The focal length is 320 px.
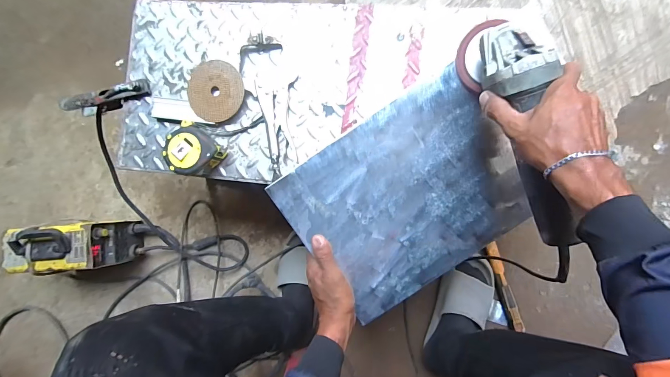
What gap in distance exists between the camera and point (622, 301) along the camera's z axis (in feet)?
0.89

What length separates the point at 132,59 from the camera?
56.2 cm

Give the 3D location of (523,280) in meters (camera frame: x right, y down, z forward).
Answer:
(0.448, 0.219, 0.766)

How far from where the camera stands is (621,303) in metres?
0.27

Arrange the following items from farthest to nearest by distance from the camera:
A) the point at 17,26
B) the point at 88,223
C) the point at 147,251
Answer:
the point at 17,26, the point at 147,251, the point at 88,223

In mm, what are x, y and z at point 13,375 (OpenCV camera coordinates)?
(-878, 511, 878)

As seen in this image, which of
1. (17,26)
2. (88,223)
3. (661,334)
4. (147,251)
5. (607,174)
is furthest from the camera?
(17,26)

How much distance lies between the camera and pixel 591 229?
0.961 feet

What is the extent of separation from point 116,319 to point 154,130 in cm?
32.4

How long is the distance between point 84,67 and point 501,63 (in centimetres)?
105.0

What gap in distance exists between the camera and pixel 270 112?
0.52 meters

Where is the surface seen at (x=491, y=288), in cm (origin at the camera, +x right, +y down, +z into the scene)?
(34.6, 22.1, 71.1)

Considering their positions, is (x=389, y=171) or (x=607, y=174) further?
(x=389, y=171)

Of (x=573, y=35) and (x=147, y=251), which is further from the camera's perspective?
(x=147, y=251)

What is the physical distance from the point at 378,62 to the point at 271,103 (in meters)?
0.18

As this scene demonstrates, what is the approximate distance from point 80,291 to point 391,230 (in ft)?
3.00

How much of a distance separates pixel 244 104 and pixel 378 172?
0.25 m

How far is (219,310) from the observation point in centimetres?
50.9

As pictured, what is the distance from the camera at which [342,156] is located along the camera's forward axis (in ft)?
1.50

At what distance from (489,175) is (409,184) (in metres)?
0.12

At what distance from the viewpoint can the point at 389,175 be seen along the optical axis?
0.46 metres

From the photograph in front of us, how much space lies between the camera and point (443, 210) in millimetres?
469

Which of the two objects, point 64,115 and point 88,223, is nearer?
point 88,223
